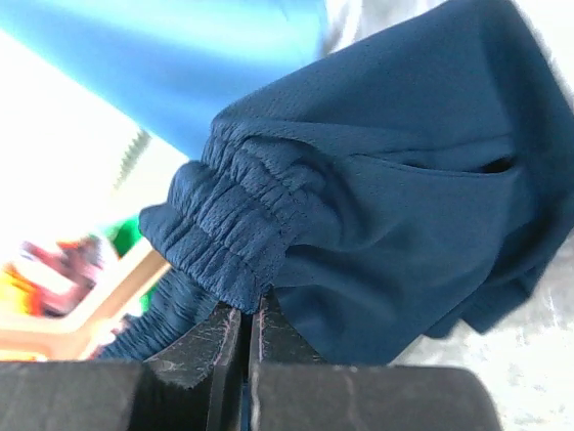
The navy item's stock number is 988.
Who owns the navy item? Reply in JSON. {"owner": "can't tell from the photo"}
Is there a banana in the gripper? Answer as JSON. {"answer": "no"}
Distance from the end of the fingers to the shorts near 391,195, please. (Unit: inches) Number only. 2.9
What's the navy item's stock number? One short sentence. Its stock number is 988.
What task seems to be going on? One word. Laundry
